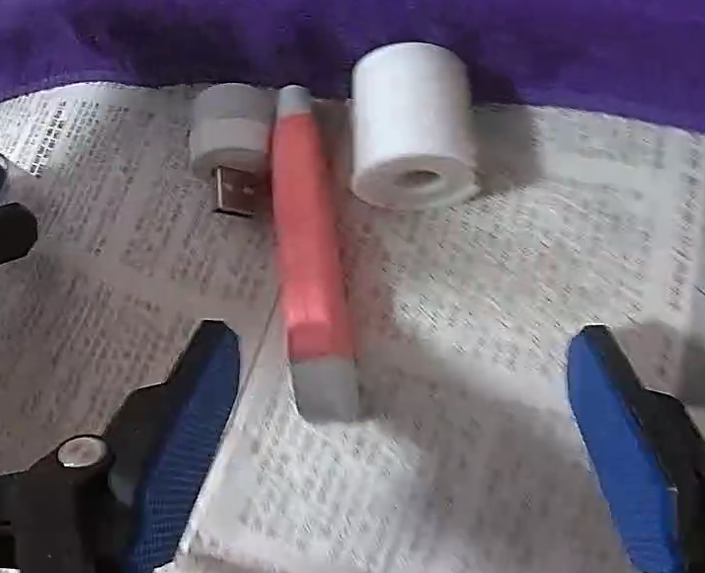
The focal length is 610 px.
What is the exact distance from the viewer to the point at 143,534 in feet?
0.241

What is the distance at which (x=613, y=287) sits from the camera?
130 millimetres

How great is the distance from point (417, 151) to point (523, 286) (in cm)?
4.1

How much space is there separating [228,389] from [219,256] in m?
0.061

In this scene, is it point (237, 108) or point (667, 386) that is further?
point (237, 108)

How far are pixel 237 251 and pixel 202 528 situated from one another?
0.245 feet

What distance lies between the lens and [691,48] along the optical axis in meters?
0.106

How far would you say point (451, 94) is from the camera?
0.427 feet

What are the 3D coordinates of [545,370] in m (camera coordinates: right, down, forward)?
(0.042, 0.020, 0.130)

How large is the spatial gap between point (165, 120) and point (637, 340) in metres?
0.155

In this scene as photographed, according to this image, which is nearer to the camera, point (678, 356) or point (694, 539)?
point (694, 539)

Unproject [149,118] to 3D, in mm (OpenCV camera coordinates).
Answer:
(-69, -54, 190)

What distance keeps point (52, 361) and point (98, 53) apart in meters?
0.104

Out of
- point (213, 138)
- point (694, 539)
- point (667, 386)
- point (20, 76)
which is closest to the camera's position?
point (694, 539)

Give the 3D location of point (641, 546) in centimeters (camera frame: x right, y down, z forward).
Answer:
(3.9, 3.9, 7.4)

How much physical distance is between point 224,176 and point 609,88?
98mm

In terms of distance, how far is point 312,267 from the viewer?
0.139 meters

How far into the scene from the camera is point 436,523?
0.420 feet

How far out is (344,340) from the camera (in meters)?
0.135

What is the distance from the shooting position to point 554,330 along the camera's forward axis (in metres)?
0.132

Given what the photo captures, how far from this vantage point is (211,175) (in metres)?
0.156

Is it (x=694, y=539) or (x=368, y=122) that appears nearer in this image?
(x=694, y=539)

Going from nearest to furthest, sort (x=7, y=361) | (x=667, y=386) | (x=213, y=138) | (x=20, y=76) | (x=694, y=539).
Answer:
(x=694, y=539)
(x=667, y=386)
(x=213, y=138)
(x=7, y=361)
(x=20, y=76)
